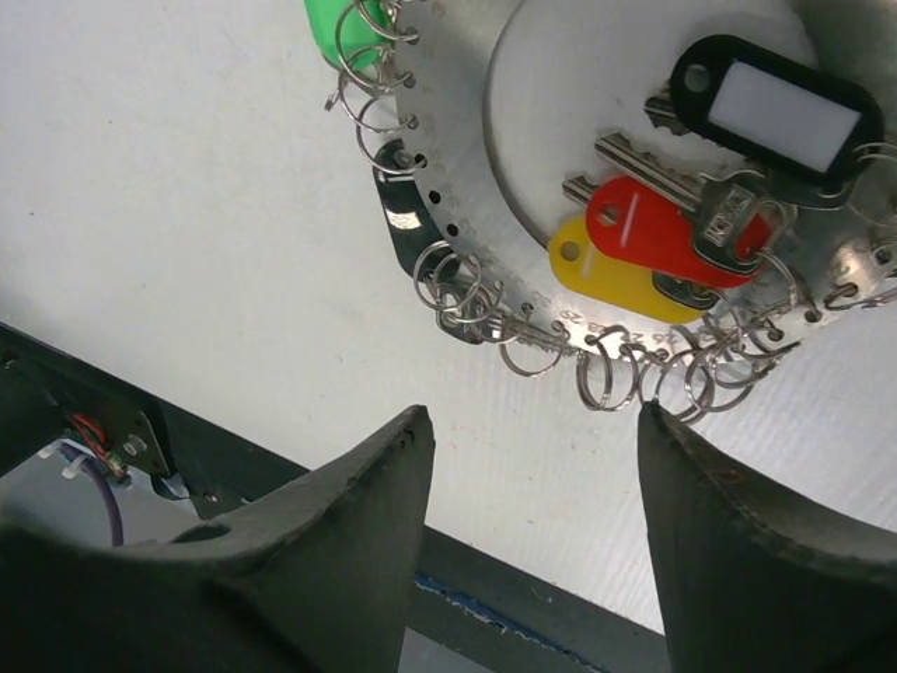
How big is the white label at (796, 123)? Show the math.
True size ~ 2.9 cm
Edges: (720, 89), (842, 144)
Size in pixels = sqrt((842 - 720)**2 + (144 - 89)**2) = 134 px
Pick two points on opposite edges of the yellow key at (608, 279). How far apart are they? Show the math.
True size ~ 3.9 cm
Edges: (554, 235), (660, 320)
Size in pixels = sqrt((660 - 554)**2 + (320 - 235)**2) = 136 px
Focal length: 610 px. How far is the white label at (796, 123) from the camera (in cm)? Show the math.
Distance = focal length * true size / size in pixels = 610 * 2.9 / 134 = 13.2 cm
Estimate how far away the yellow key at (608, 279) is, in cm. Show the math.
Distance = focal length * true size / size in pixels = 610 * 3.9 / 136 = 17.5 cm
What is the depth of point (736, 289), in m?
0.161
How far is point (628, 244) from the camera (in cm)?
16.2
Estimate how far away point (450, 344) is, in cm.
22.3
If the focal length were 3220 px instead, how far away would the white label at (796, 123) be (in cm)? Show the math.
Distance = focal length * true size / size in pixels = 3220 * 2.9 / 134 = 69.7 cm
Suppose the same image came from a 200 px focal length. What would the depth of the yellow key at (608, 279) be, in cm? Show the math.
Distance = focal length * true size / size in pixels = 200 * 3.9 / 136 = 5.7 cm
